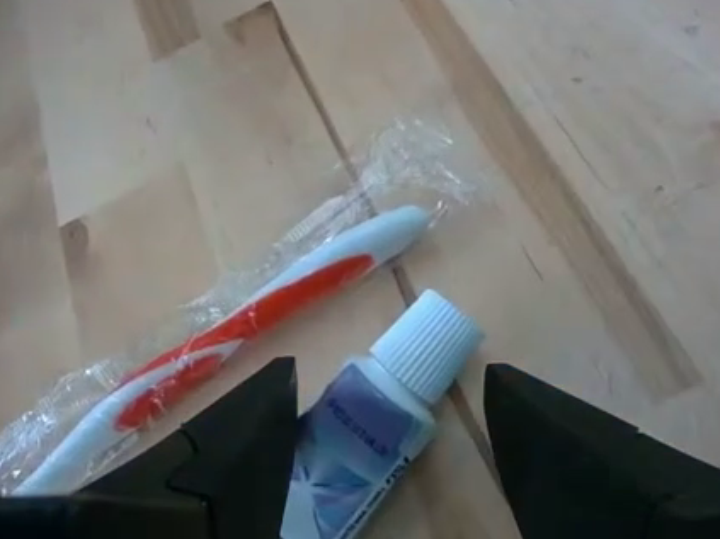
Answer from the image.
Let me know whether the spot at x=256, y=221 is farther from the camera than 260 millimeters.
No.

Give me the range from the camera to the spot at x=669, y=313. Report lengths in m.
Its depth is about 0.11 meters.

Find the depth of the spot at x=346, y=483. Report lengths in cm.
Maybe 10 centimeters.

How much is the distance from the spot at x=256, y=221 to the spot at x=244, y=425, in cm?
8 centimeters or so.

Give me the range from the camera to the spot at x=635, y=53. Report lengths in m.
0.14 meters, roughly.

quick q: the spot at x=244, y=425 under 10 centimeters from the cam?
Yes.

